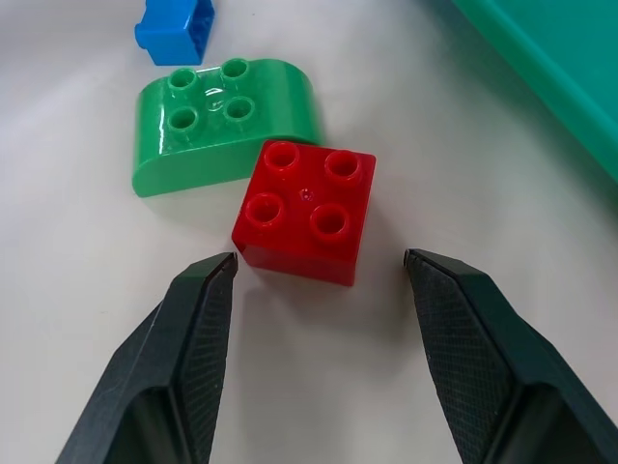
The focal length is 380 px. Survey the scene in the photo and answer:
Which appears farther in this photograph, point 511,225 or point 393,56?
point 393,56

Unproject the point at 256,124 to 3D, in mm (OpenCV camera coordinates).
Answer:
(-14, -30, 108)

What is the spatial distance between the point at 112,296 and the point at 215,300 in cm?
4.1

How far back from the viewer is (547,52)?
97 millimetres

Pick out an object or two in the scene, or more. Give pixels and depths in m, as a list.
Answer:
- red block (306, 210): 0.094 m

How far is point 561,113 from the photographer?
0.10 meters

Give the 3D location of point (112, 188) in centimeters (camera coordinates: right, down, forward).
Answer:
(-6.2, -1.3, 12.3)

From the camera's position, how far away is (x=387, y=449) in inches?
3.31

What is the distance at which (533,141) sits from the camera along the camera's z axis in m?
0.12

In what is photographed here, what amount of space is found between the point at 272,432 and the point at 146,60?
138 millimetres

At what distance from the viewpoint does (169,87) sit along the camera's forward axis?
11.1 cm

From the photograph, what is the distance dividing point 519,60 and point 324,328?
0.09 metres

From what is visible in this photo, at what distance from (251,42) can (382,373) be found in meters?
0.12

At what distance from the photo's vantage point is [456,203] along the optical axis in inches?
4.32

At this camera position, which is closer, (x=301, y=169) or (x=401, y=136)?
(x=301, y=169)

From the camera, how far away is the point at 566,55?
94mm

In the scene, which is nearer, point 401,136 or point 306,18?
point 401,136

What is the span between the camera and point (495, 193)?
11.0 cm
